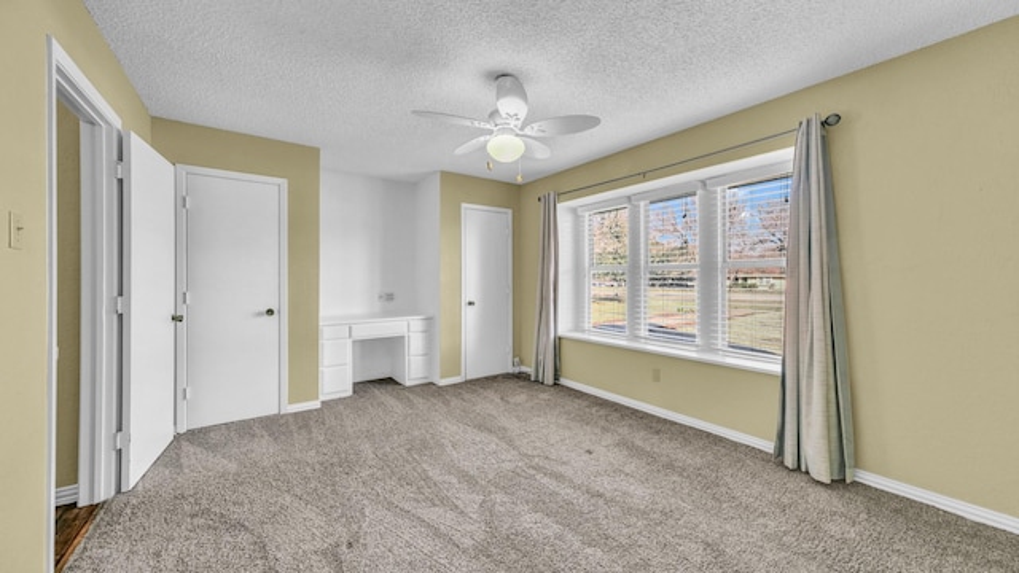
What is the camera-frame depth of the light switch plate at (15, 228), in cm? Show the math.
Edges: (16, 212), (15, 249)
Actual span across the line of sight ~ 12.4 cm
Span in the image = sqrt((16 - 15)**2 + (249 - 212)**2) = 37 px
Focal length ~ 410 px
Distance from the camera = focal length * actual span / span in the image = 410 * 12.4 / 37 = 137.4 cm
